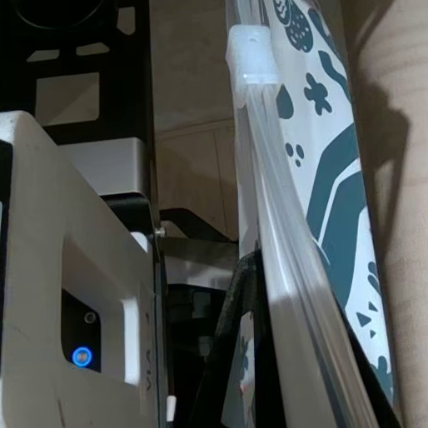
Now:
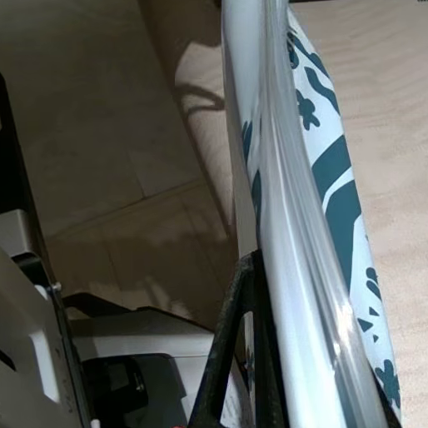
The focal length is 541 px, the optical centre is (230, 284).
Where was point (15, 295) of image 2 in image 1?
[110, 262]
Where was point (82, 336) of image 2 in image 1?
[174, 257]
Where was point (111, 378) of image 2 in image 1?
[194, 305]
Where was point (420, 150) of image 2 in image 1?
out of view
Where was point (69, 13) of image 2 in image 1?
out of view
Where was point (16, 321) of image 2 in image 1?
[108, 288]
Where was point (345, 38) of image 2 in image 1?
out of view
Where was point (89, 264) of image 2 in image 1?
[197, 169]
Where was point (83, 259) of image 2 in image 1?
[192, 162]
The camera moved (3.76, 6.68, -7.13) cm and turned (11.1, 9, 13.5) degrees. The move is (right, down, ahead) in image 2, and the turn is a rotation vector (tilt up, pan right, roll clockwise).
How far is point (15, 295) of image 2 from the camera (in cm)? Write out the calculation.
Same point in image 1: (110, 262)
Lens distortion: small
Corrected for the turn = (110, 262) rotated by (-11.1, -9, -13.5) degrees = (25, 410)
Disparity in y = 410 - 295 = 115 px
Pixels from centre = 410 - 284 = 126 px
Depth = (focal length * move down - pixels from centre * move ahead) / disparity = (541 * 6.68 - 126 * (-7.13)) / 115 = (3613.88 - (-898.38)) / 115 = 4512.26 / 115 = 39.2 cm
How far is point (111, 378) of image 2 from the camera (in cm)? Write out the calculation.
Same point in image 1: (194, 305)
Lens distortion: small
Corrected for the turn = (194, 305) rotated by (-11.1, -9, -13.5) degrees = (124, 432)
Disparity in y = 432 - 378 = 54 px
Pixels from centre = 432 - 284 = 148 px
Depth = (focal length * move down - pixels from centre * move ahead) / disparity = (541 * 6.68 - 148 * (-7.13)) / 54 = (3613.88 - (-1055.24)) / 54 = 4669.12 / 54 = 86.5 cm
